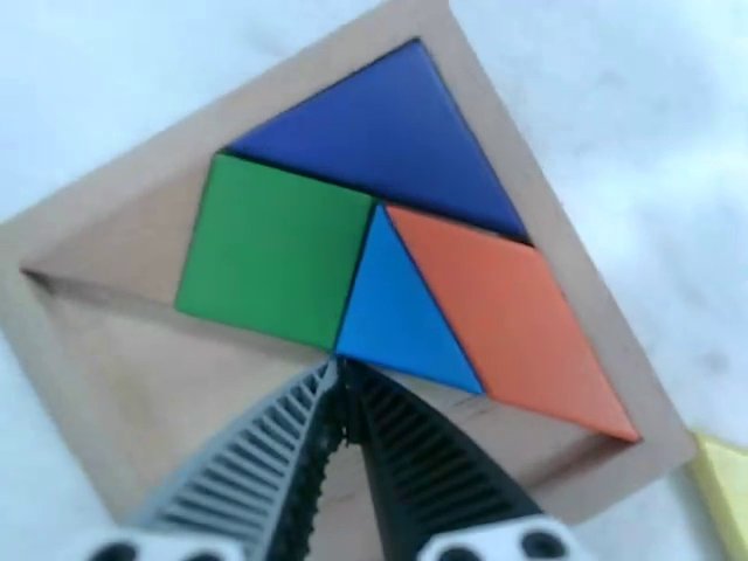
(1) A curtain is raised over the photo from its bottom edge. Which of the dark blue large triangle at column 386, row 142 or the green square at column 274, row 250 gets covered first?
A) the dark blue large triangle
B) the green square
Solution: B
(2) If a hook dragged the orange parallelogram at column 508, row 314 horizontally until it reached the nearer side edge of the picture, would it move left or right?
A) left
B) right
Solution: B
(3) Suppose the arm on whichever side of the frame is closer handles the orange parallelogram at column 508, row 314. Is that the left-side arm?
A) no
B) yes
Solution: A
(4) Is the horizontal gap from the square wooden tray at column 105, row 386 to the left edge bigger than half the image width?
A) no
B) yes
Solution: A
